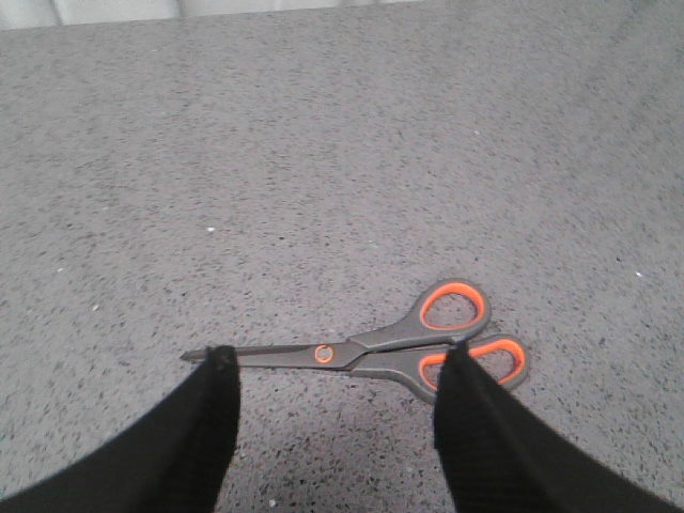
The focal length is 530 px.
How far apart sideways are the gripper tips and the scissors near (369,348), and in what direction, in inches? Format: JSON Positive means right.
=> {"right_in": 0.7}
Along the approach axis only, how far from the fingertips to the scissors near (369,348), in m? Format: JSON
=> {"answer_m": 0.170}
